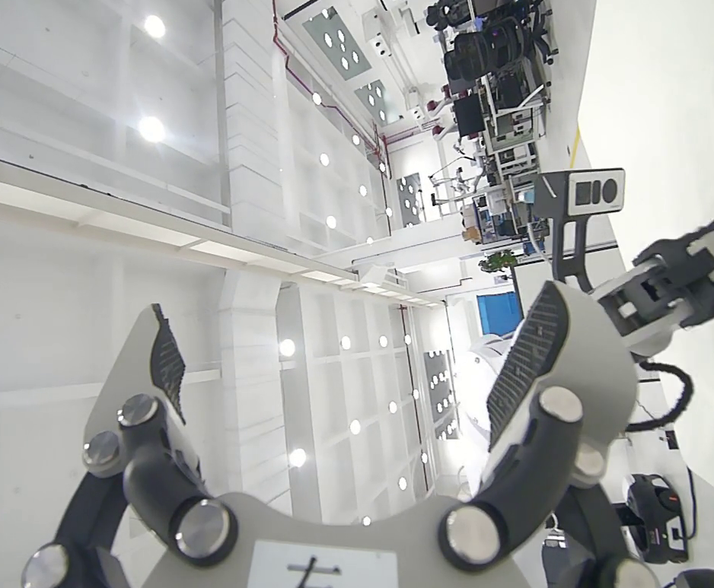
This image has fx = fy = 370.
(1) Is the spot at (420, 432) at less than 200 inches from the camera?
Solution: no
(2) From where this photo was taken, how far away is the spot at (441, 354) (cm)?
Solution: about 696.3 centimetres
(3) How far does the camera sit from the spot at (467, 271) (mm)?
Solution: about 6639 millimetres
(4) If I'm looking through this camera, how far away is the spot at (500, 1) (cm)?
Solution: about 356.7 centimetres
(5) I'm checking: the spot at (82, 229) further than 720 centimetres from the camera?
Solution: no
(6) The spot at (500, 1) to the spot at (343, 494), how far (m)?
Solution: about 6.432 metres
